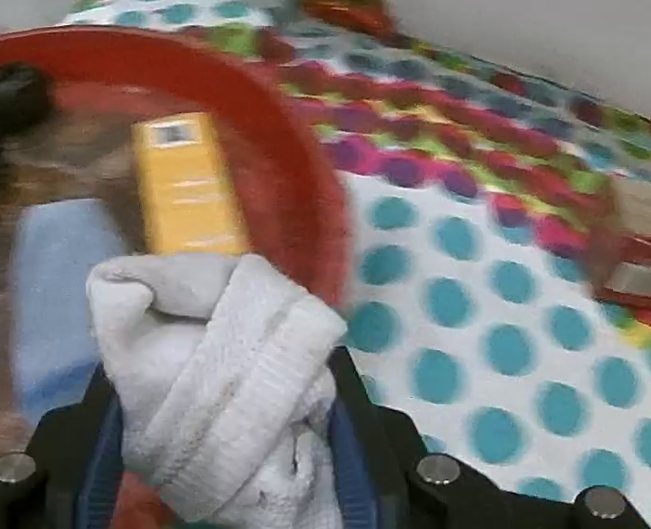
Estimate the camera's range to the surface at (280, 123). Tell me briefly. Approximately 27.0cm.
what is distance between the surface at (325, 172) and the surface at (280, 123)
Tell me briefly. Somewhere around 4.9cm.
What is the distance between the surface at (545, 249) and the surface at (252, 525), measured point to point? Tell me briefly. Somewhere around 22.1cm.
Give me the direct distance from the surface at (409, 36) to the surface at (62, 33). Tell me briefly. It comes to 24.6cm.
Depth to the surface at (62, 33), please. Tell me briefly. Maybe 30.9cm.
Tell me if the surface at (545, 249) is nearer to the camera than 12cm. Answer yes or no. No.
